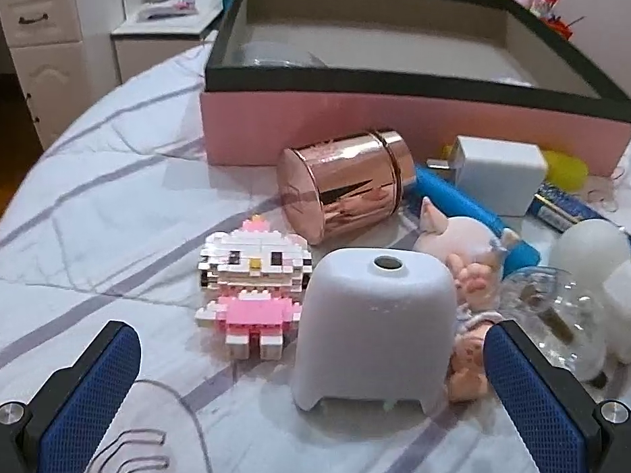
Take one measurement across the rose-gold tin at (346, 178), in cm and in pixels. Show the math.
Physical size ≈ 4.0 cm
Opposite edges: (338, 140), (358, 229)
Apparent size = √((358 - 338)² + (229 - 140)²) = 91 px
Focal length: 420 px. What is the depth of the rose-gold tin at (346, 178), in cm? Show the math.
Distance from the camera = focal length · physical size / apparent size = 420 · 4.0 / 91 = 18.5 cm
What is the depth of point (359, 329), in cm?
11.7
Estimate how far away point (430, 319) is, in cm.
11.7
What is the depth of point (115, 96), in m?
0.28
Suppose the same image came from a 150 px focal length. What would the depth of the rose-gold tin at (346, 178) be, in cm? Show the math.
Distance from the camera = focal length · physical size / apparent size = 150 · 4.0 / 91 = 6.6 cm
